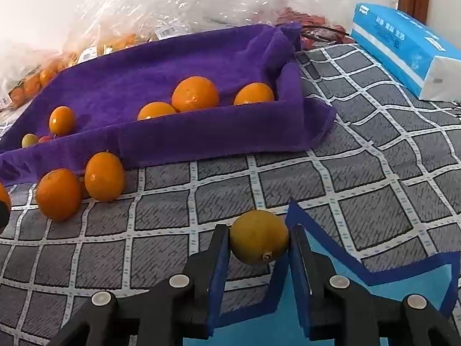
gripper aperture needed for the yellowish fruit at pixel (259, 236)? Looks like 2.5 cm.
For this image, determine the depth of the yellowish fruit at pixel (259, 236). Maybe 10.4 cm.
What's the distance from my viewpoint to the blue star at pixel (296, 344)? I'd say 9.7 cm.
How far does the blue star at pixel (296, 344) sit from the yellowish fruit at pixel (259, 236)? The distance is about 5.5 cm.
